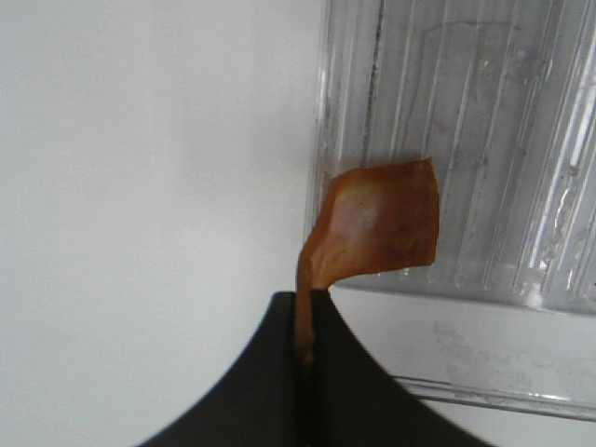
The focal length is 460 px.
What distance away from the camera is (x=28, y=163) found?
0.191 m

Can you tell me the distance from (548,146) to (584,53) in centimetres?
3.2

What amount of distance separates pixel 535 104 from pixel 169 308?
0.558 feet

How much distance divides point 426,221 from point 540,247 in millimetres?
47

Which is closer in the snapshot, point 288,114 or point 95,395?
point 288,114

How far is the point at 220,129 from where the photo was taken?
0.582 feet

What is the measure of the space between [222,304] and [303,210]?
59 millimetres

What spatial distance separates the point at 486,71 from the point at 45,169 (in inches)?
6.88

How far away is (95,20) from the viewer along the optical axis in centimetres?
16.8

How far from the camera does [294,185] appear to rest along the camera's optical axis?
0.597 feet

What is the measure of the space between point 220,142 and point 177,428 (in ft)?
0.421

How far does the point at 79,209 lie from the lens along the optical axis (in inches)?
7.71

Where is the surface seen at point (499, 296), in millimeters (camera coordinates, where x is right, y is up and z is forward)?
(83, -38, 190)

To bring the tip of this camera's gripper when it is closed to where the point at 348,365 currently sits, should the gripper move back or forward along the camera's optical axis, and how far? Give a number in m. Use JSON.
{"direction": "back", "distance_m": 0.039}

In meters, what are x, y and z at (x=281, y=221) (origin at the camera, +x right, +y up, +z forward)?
(-0.006, -0.007, 0.188)

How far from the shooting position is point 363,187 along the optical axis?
0.567 ft

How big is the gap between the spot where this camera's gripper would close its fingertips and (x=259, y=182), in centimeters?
7.6

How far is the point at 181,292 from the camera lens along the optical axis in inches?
8.09

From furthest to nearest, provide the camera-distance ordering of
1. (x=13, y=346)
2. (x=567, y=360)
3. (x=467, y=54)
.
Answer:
(x=13, y=346) → (x=567, y=360) → (x=467, y=54)

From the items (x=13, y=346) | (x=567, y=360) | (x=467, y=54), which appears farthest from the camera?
(x=13, y=346)

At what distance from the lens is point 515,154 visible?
16.9 centimetres

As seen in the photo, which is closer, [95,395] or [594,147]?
[594,147]

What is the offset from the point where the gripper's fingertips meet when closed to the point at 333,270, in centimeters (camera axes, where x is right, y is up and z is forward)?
(1.5, 0.6, 5.6)

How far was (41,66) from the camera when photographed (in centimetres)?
17.6

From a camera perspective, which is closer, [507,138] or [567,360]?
[507,138]

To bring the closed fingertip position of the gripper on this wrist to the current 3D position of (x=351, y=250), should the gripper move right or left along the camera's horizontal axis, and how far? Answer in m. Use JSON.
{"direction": "right", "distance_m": 0.021}

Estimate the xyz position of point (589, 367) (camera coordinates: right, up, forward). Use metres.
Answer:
(0.125, -0.070, 0.198)
